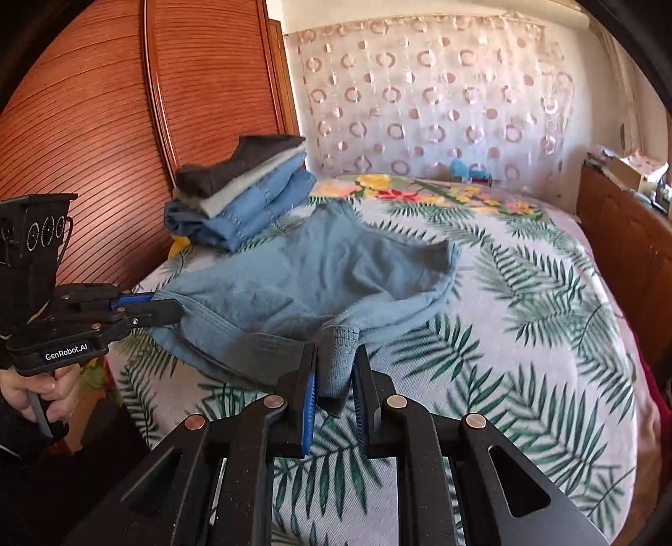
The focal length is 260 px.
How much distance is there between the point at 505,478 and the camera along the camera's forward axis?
47 millimetres

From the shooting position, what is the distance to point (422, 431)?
6.3 centimetres

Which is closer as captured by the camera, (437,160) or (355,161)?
(437,160)

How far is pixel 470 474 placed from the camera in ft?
0.172

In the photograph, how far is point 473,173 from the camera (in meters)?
1.580

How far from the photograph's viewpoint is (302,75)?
170.3cm

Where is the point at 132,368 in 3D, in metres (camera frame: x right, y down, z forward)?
(-0.226, 0.089, 0.235)

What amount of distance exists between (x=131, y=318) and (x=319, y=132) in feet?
7.543

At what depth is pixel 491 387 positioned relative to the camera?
0.534 feet

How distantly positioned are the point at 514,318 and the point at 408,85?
200.2 cm

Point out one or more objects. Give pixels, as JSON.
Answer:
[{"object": "slatted wooden wardrobe", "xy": [126, 126]}]

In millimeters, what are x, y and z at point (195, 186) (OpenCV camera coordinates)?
(-198, -153, 335)

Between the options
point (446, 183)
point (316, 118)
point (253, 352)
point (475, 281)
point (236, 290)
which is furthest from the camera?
point (316, 118)

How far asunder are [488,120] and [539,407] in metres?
2.011

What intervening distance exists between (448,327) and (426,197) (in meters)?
1.085

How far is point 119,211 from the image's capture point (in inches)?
23.94

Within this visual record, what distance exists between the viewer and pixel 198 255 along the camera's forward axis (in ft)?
1.365

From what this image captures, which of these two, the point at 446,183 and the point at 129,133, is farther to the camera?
the point at 446,183
